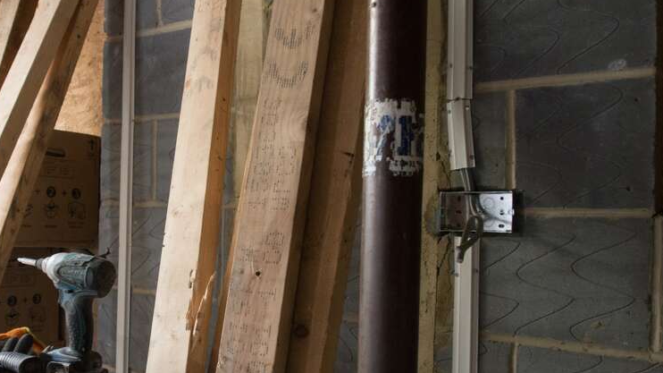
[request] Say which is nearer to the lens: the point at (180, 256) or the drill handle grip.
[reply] drill handle grip
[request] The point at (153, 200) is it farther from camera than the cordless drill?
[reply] yes
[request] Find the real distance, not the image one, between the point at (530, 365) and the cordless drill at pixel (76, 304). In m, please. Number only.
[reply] 0.78
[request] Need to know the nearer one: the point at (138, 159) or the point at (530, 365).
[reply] point at (530, 365)
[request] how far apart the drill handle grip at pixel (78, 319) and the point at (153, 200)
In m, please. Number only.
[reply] 0.56
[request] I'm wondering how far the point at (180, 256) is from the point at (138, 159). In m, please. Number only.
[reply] 0.44
